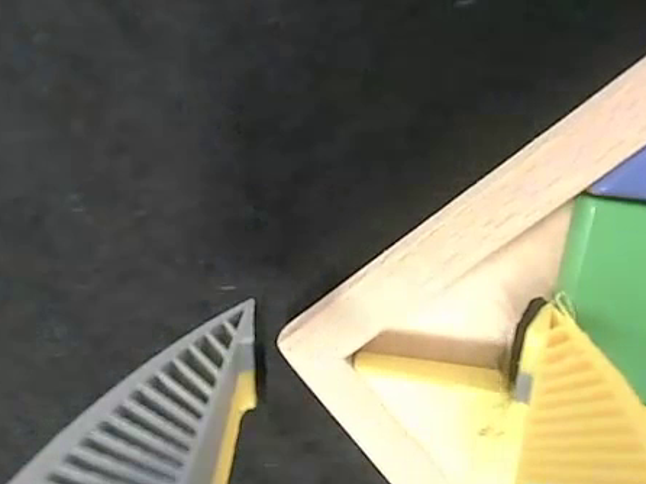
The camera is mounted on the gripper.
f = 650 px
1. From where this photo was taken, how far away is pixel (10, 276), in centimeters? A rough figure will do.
About 15 cm
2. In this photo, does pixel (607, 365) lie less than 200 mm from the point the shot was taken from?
Yep
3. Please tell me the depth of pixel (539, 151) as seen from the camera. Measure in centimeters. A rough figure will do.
About 13 cm
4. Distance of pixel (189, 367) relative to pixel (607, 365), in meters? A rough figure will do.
About 0.07 m
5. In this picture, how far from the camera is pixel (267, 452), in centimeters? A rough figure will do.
About 15 cm
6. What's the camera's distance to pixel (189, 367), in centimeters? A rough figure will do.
About 11 cm
